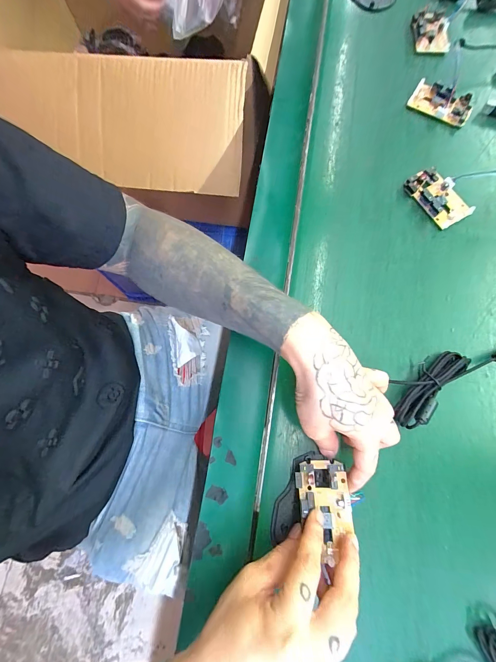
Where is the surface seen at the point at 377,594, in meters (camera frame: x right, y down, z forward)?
(0.117, 0.238, 0.257)

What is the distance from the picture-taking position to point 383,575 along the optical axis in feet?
0.854

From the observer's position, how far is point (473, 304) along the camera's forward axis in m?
0.323

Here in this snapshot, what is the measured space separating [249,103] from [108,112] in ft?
0.921

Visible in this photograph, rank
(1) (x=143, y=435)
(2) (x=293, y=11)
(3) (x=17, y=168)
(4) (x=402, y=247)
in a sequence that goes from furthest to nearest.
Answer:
(2) (x=293, y=11) → (1) (x=143, y=435) → (4) (x=402, y=247) → (3) (x=17, y=168)

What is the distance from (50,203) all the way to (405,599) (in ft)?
1.465

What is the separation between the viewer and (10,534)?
22.0 cm

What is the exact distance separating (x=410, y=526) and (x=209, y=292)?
0.288 meters

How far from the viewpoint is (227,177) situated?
449 mm

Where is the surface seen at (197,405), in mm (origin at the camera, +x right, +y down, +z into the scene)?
(-84, 123, 471)

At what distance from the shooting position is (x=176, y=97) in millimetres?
490

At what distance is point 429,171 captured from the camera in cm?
35.6

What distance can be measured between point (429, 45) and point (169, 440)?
0.706 m

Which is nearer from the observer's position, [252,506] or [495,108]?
[252,506]

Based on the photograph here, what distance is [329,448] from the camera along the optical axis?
263 millimetres

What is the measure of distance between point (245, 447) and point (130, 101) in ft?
1.995

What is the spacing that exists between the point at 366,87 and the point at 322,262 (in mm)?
300

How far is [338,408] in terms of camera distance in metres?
0.214

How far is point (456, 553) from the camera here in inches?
10.35

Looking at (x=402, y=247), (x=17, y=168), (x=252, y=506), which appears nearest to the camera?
(x=17, y=168)

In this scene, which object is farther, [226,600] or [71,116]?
[71,116]

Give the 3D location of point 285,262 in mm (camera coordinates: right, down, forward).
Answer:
(45, -82, 343)
